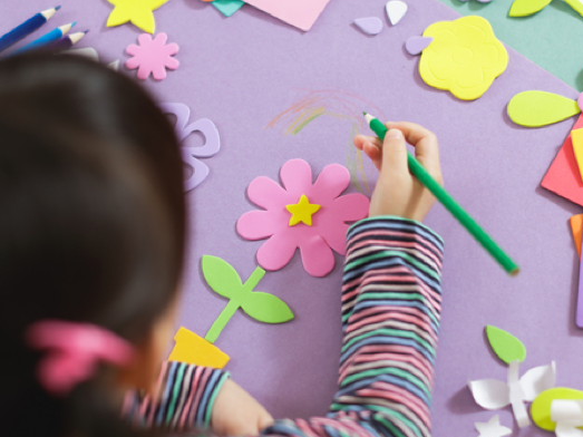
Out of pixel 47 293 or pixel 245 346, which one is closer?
pixel 47 293

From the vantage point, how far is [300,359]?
1.86 ft

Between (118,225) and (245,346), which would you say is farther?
(245,346)

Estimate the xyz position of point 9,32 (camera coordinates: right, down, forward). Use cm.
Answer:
(-27, -18, 68)

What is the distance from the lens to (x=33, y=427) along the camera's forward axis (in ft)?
1.03

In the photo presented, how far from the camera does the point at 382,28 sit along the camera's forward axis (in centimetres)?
65

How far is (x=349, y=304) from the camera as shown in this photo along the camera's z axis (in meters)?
0.55

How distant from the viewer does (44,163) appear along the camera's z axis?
29 centimetres

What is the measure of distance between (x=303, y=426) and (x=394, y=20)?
383 mm

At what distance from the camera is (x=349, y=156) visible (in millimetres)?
614

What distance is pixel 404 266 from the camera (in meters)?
0.54

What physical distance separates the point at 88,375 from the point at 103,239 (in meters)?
0.06

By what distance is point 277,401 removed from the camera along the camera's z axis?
1.83 ft

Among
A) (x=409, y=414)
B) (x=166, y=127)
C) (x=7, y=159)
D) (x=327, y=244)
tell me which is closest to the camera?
(x=7, y=159)

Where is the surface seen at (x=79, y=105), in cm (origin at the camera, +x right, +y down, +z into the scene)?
(-10, -5, 32)

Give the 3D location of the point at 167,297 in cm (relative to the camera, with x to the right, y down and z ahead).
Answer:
(-6, 4, 34)

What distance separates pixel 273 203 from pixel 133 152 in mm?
294

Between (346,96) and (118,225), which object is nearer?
(118,225)

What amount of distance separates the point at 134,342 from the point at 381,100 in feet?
1.26

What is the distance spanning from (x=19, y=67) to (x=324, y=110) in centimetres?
35

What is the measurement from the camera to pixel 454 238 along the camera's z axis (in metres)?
0.59

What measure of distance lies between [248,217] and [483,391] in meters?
0.24

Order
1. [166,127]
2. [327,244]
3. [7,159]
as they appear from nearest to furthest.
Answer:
[7,159]
[166,127]
[327,244]
